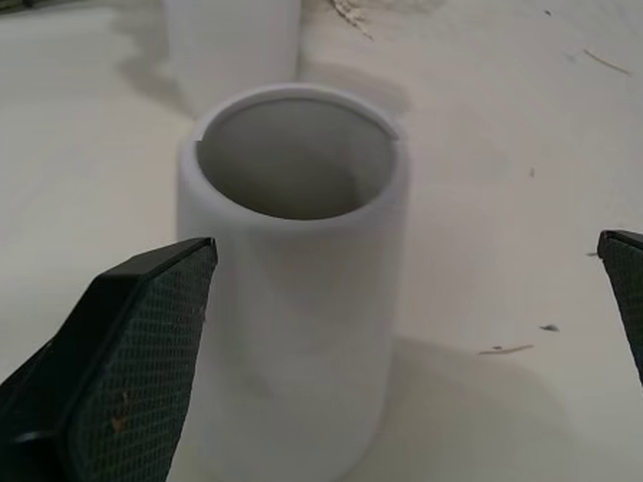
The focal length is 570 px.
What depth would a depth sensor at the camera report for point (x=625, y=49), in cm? 46.0 centimeters.
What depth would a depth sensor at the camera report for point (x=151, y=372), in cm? 7.7 centimeters.
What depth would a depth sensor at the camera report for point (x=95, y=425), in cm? 6.4 centimeters.
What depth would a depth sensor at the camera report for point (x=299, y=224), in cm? 12.8 centimeters.
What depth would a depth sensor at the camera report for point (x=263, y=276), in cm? 13.0 centimeters.
